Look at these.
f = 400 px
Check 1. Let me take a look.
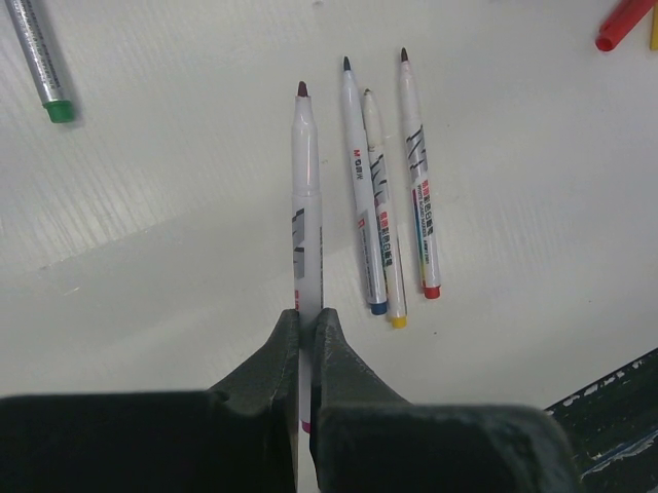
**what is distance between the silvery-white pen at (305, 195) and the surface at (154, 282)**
11.2 cm.

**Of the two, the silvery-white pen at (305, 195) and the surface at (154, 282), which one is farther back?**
The surface at (154, 282).

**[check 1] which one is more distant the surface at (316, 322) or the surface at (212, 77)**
The surface at (212, 77).

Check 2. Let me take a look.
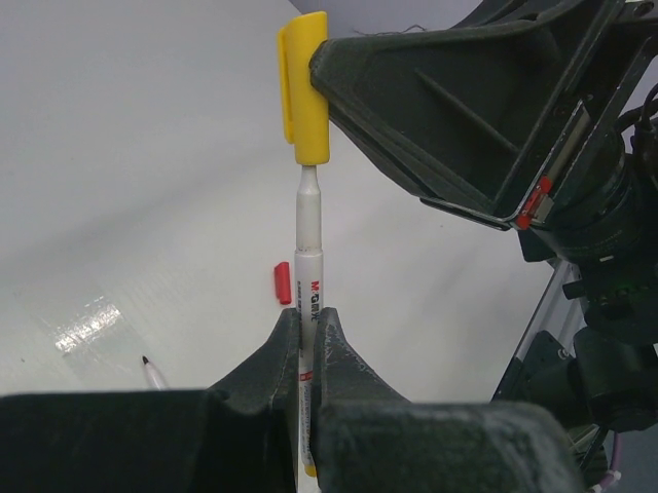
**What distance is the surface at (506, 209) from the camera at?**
14.3 cm.

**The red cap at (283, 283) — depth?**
37.8 cm.

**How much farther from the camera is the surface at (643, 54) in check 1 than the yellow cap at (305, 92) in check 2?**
12.4 cm.

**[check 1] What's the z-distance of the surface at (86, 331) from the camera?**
19.4 cm.

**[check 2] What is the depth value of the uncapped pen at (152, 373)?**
29.2 cm.

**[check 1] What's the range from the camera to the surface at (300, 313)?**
13.6 cm.

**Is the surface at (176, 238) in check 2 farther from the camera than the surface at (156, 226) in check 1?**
Yes.

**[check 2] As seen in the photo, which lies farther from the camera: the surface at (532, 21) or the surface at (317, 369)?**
The surface at (532, 21).

